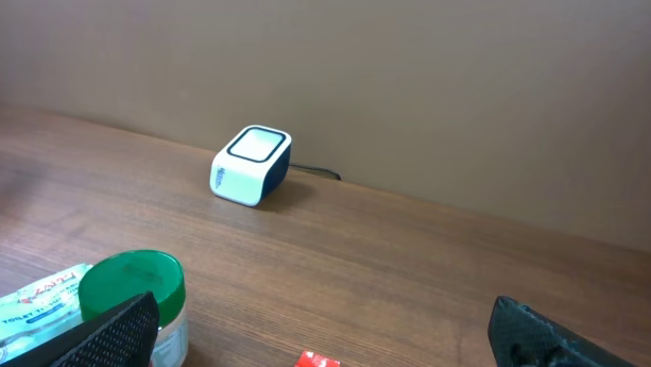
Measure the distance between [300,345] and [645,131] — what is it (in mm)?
572

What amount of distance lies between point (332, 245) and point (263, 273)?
4.30 inches

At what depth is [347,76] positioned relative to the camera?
579 millimetres

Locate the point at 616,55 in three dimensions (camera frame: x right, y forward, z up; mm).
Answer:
(403, 475, 176)

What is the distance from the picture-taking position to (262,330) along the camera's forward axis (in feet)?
1.042

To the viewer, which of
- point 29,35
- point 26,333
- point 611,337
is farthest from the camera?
point 29,35

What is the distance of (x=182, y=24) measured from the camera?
2.024 ft

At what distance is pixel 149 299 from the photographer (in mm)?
91

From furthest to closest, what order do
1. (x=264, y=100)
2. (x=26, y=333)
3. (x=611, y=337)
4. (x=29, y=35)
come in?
(x=29, y=35) > (x=264, y=100) > (x=611, y=337) > (x=26, y=333)

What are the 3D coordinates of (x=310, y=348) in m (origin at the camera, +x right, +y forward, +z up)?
(-0.013, 0.308, -0.148)

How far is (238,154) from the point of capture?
52.8 centimetres

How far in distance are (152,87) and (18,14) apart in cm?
31.6

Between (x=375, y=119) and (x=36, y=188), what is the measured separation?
1.710 ft

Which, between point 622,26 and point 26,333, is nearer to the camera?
point 26,333

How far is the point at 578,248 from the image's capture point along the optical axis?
0.549 metres

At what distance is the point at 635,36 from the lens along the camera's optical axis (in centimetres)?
46.2

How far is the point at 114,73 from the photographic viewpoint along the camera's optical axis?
694 millimetres

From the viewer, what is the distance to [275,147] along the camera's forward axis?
546 millimetres

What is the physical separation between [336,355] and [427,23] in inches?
18.50

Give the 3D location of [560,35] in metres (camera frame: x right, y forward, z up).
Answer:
(0.330, 0.482, 0.208)

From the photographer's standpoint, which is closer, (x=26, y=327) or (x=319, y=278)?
(x=26, y=327)

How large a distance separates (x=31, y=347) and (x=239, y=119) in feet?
1.614

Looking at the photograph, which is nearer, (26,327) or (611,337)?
(26,327)
